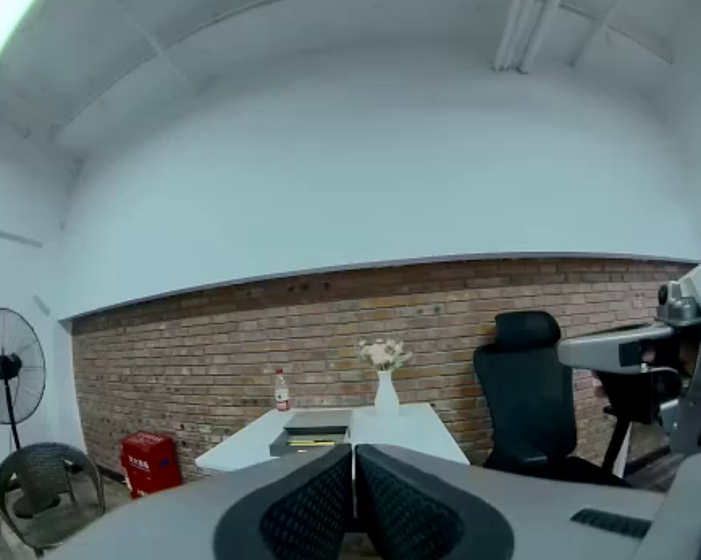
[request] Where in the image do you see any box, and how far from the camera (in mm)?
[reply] (307, 438), 686mm
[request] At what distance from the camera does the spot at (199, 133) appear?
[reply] About 1397mm.
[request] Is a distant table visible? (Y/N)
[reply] Y.
